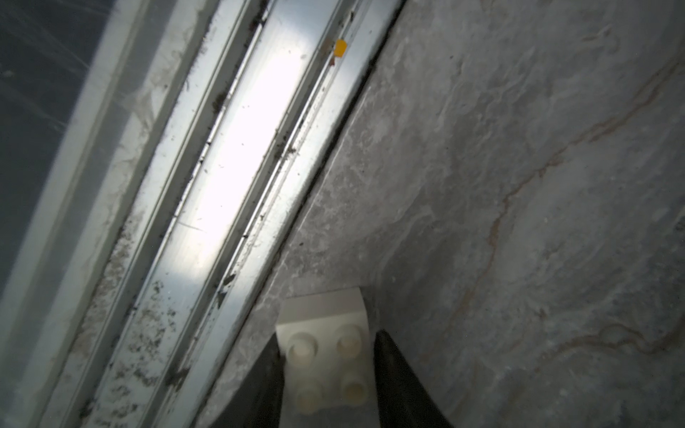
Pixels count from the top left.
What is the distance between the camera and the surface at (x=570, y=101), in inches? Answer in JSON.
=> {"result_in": 3.8}
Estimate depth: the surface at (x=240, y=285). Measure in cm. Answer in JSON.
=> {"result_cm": 10.1}
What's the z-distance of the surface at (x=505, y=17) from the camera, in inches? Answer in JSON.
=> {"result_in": 3.7}
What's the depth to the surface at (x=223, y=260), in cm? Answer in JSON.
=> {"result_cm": 9.9}
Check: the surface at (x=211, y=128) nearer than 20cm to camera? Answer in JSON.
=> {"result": true}
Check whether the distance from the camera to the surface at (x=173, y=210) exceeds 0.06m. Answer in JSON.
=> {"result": true}
